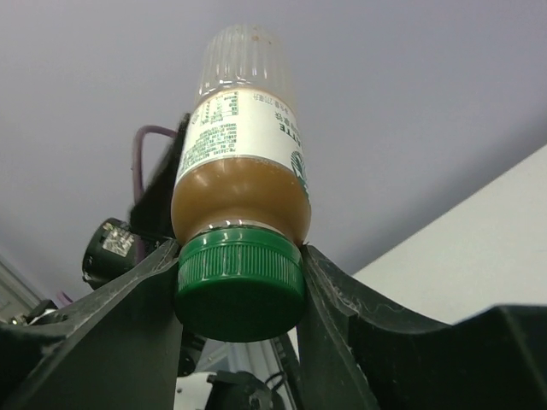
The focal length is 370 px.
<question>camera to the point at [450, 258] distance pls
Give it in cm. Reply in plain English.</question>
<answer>The z-distance from the camera to the point at [450, 258] is 61.3 centimetres.</answer>
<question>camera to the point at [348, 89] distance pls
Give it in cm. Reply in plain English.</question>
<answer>The z-distance from the camera to the point at [348, 89] is 64.8 centimetres.</answer>
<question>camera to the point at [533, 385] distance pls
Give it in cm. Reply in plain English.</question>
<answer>The z-distance from the camera to the point at [533, 385] is 3.3 centimetres.</answer>
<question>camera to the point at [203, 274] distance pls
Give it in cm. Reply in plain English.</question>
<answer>The z-distance from the camera to the point at [203, 274] is 9.9 centimetres.</answer>
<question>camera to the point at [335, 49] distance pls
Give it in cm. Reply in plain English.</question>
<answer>The z-distance from the camera to the point at [335, 49] is 62.4 centimetres.</answer>
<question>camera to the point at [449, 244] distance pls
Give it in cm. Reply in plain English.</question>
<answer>The z-distance from the camera to the point at [449, 244] is 64.1 centimetres.</answer>
